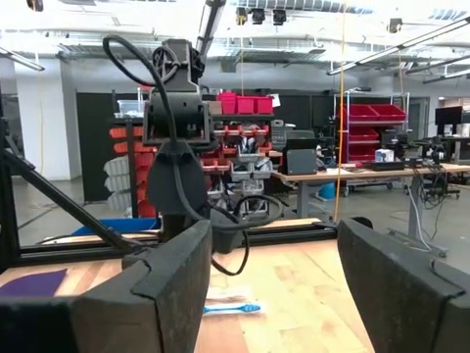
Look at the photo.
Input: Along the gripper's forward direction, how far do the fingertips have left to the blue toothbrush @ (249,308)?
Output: Roughly 27.6 centimeters
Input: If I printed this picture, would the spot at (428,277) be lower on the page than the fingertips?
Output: Yes
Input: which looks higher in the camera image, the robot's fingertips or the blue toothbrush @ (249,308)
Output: The robot's fingertips
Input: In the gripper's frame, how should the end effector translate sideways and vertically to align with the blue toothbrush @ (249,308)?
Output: Left by 0.2 centimeters; down by 29.1 centimeters
